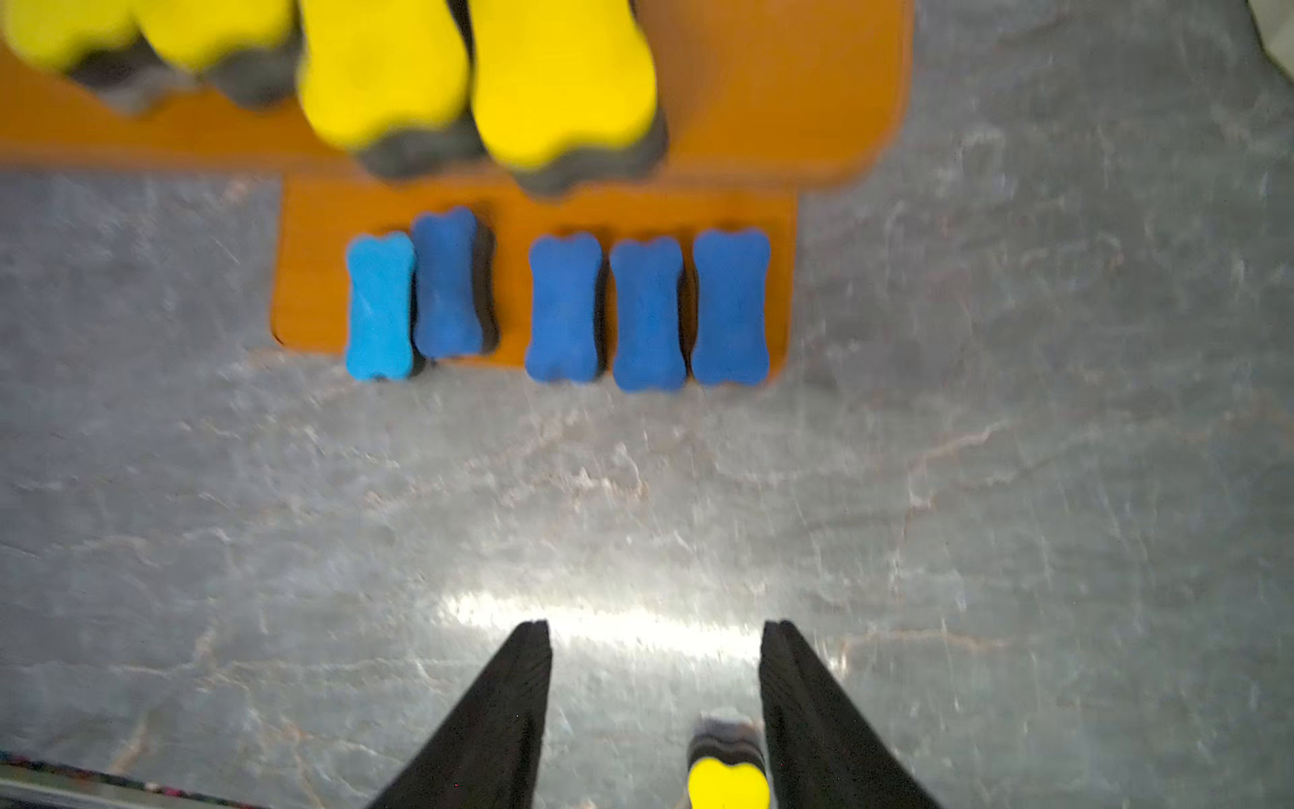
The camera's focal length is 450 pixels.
the end blue eraser width estimate (millimetres)	31
larger camera distance the shelf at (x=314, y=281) or the end blue eraser	shelf
